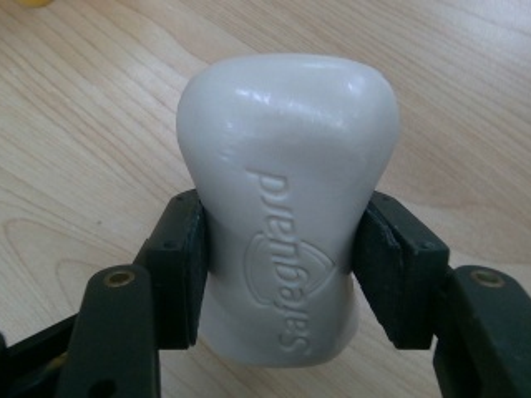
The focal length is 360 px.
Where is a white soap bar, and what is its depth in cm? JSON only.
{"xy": [287, 116], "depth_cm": 7.5}
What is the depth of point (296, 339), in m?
0.093
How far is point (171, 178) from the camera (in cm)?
15.9
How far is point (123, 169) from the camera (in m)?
0.159
